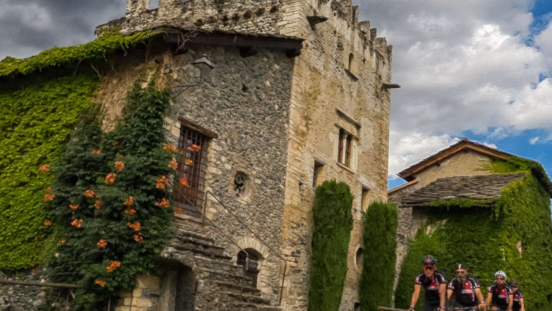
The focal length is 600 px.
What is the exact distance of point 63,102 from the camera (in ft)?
49.0

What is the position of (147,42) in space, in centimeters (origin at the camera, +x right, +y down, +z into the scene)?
(-300, -265, 1401)

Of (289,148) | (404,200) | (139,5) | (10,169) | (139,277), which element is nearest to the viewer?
(139,277)

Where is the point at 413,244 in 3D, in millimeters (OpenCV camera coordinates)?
(5982, 3872, 25899)

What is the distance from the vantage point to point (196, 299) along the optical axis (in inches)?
479

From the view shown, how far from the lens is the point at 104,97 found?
47.4 ft

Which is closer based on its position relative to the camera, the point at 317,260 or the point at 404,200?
the point at 317,260

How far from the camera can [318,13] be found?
66.8ft

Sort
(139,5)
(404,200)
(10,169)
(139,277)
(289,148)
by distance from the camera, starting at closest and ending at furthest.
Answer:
(139,277) → (10,169) → (289,148) → (139,5) → (404,200)

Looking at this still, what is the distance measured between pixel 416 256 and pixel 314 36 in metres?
10.9

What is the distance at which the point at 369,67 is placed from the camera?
2402 centimetres

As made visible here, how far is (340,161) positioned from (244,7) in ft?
21.1

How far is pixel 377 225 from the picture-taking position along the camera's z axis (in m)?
21.8

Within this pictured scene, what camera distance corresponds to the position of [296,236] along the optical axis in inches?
720

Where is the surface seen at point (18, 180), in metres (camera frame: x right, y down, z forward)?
(-6.23, 0.61, 14.60)

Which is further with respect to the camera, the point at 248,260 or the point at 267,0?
the point at 267,0

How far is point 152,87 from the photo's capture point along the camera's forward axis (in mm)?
13467

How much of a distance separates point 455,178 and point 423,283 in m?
21.5

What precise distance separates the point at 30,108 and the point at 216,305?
24.2 ft

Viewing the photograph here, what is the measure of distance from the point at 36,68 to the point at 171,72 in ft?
12.8

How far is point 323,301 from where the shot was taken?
18.2 m

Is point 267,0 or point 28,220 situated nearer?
point 28,220

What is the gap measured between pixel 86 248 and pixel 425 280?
7.16 m
